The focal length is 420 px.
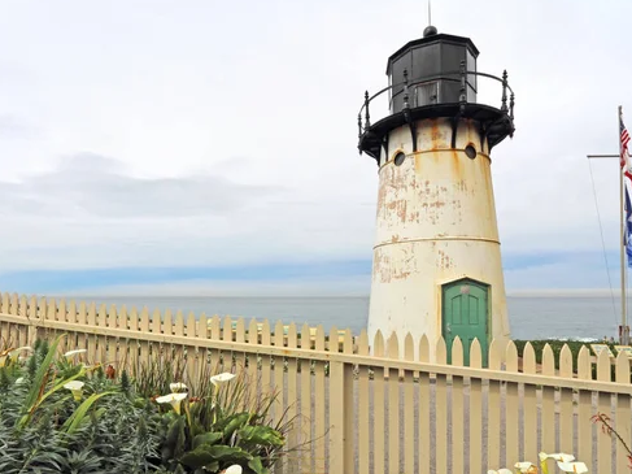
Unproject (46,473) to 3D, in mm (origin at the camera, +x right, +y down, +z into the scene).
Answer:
(-1352, 1183, 2125)

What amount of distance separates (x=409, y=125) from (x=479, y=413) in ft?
24.9

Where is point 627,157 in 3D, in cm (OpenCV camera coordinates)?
(1016, -259, 1361)

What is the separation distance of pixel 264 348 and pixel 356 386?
1.01 meters

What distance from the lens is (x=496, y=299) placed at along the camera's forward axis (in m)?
9.71

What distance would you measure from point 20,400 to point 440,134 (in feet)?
30.5

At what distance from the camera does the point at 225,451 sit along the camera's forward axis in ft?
9.30

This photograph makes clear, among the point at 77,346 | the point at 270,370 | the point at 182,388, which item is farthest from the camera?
the point at 77,346

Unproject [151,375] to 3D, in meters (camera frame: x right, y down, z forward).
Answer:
(-1.50, 1.27, 3.85)

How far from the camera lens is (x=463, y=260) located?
30.8 feet

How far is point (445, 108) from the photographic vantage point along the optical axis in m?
9.58

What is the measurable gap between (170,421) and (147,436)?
0.38 m

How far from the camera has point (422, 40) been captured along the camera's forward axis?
10.7m

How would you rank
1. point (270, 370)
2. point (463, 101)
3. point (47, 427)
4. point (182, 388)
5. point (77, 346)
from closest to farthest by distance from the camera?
point (47, 427), point (182, 388), point (270, 370), point (77, 346), point (463, 101)

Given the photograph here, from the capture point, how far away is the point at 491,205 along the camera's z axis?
10.1 meters

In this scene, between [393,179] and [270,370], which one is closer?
[270,370]

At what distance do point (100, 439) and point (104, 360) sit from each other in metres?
3.58

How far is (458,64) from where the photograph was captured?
35.0ft

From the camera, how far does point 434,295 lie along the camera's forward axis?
9.37 metres

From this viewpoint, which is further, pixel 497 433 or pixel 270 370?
pixel 270 370

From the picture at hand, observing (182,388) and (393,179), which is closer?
(182,388)

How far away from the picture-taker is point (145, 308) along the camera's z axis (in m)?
5.28

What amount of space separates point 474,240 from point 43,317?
8.36 m
